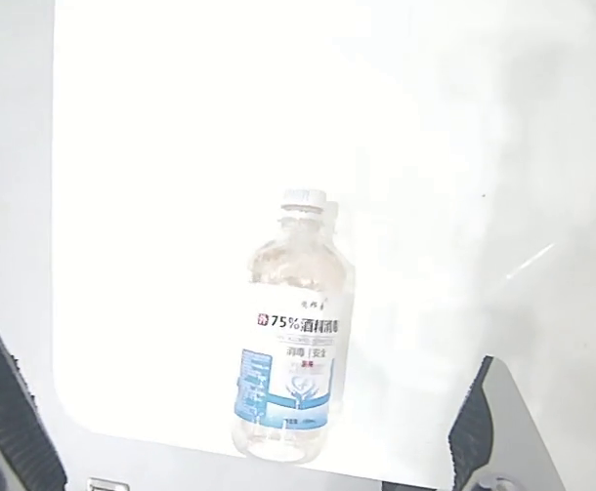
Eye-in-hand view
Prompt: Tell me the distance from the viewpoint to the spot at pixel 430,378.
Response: 33.0 cm

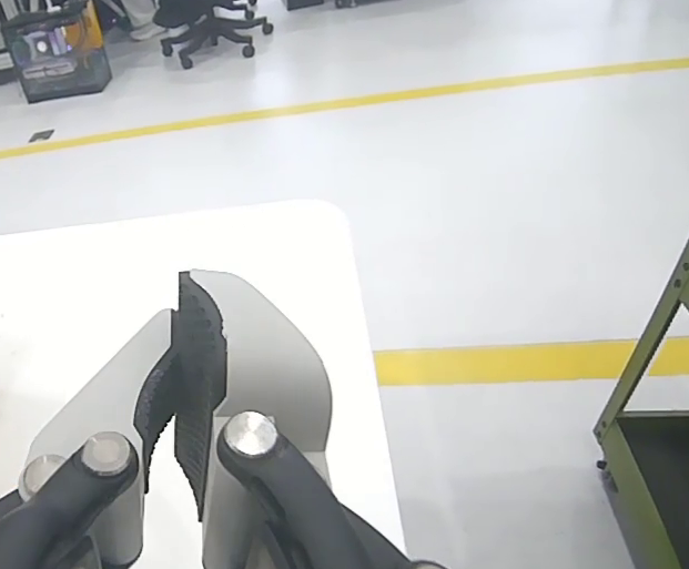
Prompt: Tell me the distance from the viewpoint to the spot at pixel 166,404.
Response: 10.6 cm

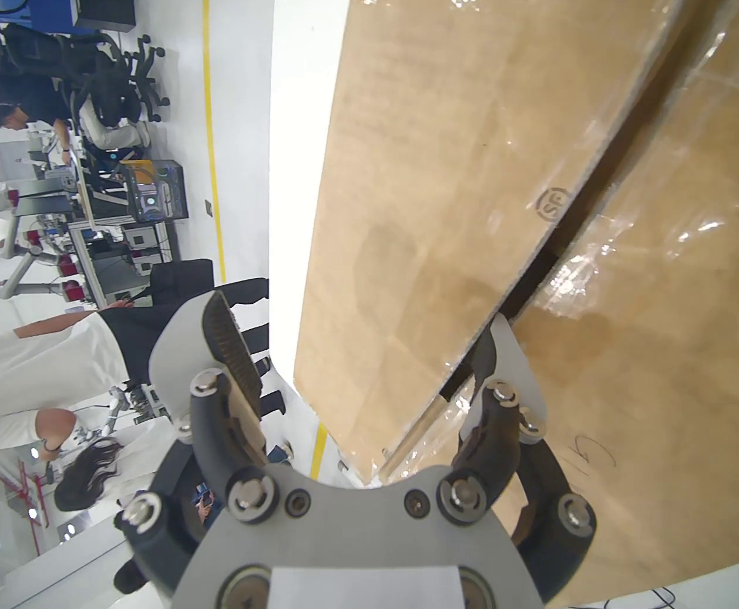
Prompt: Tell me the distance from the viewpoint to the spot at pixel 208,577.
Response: 4.5 cm

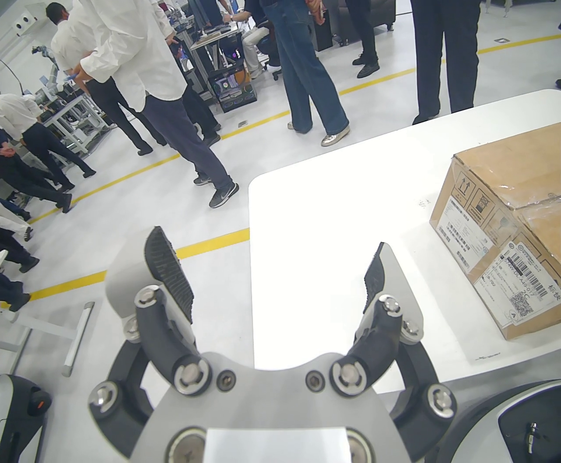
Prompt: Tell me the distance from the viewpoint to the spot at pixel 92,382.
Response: 96.6 cm

